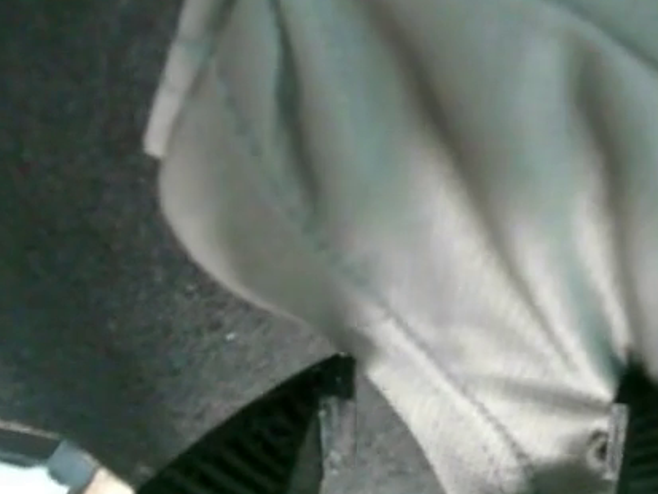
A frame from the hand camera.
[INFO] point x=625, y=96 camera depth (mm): 83
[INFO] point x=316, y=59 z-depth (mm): 94
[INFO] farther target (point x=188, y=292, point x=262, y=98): point x=188, y=292
